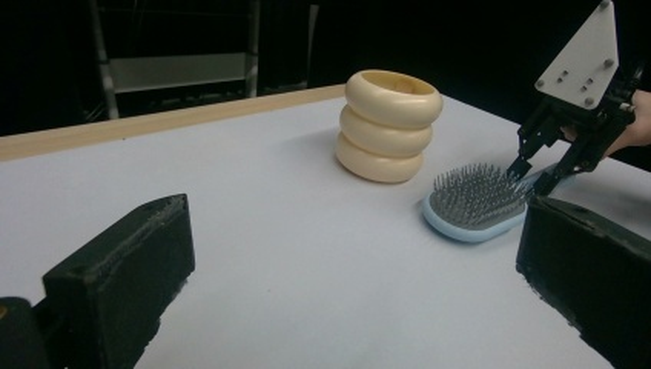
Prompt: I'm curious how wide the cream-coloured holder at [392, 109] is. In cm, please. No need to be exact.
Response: 10 cm wide.

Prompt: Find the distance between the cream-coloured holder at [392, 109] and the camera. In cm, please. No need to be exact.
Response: Approximately 31 cm.

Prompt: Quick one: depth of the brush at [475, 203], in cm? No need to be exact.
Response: Its depth is about 31 cm.

